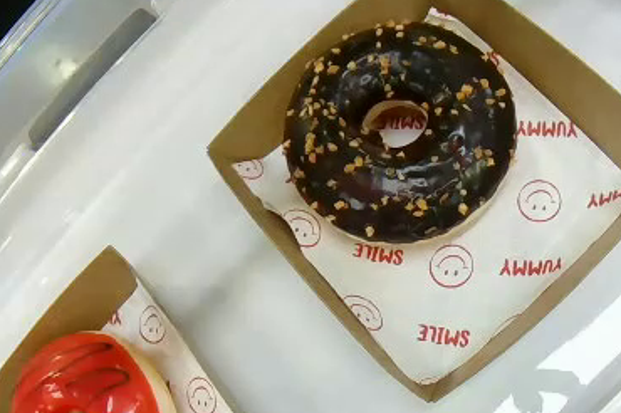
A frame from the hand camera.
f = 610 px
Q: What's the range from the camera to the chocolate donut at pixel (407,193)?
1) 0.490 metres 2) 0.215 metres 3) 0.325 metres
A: 2) 0.215 metres
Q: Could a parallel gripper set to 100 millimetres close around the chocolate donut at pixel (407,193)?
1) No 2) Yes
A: 2) Yes
